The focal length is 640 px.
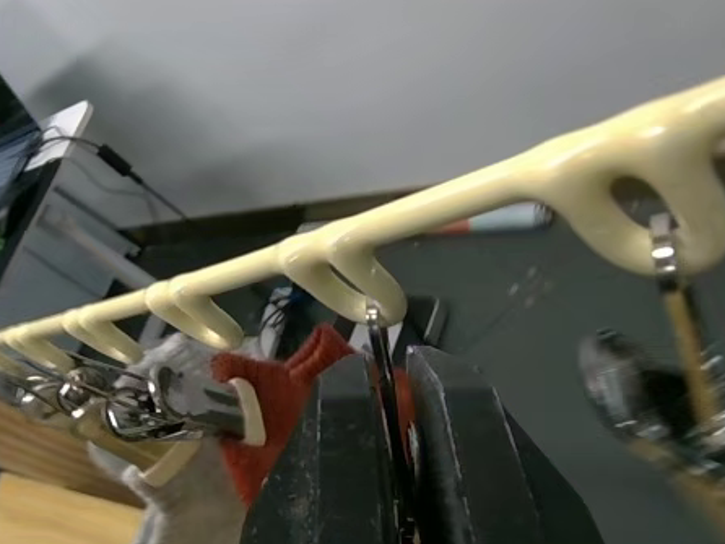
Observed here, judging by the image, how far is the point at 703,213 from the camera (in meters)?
0.082

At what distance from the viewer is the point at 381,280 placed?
106 millimetres

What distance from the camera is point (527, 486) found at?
0.220 feet

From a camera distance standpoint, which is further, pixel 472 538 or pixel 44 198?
pixel 44 198

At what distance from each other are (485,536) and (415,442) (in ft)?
0.079

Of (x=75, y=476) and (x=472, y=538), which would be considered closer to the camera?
(x=472, y=538)

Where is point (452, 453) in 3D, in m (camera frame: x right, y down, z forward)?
(0.010, 0.021, 0.071)

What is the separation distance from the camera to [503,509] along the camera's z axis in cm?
6.4

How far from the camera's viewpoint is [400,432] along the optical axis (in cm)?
8.9

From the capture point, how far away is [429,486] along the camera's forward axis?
74mm

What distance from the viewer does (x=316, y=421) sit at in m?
0.076

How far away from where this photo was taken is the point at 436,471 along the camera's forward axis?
0.238ft

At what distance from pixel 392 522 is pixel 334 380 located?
2.5cm

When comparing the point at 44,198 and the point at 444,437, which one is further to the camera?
the point at 44,198

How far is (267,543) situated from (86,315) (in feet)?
0.297

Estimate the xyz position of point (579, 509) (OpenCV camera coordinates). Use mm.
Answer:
(23, 25, 67)

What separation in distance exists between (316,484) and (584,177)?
0.051 m
